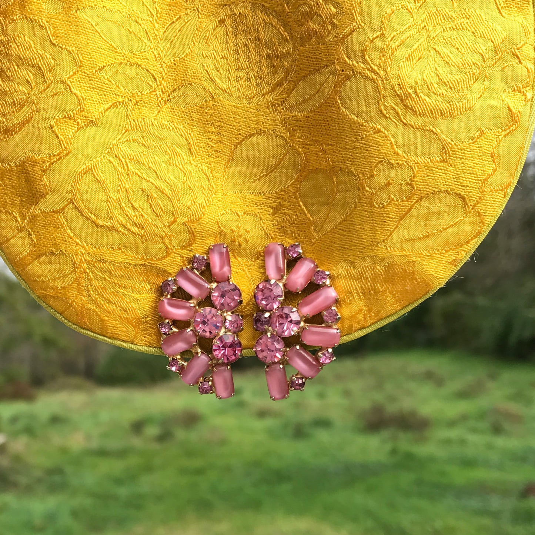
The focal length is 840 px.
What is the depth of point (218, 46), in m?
0.181
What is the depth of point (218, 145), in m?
0.183
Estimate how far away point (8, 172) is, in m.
0.183
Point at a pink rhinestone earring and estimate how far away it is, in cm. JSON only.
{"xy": [294, 320], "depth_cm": 17.4}
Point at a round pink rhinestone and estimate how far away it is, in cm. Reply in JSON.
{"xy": [269, 348], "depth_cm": 17.4}
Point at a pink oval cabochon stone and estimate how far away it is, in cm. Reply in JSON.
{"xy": [275, 261], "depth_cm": 17.8}
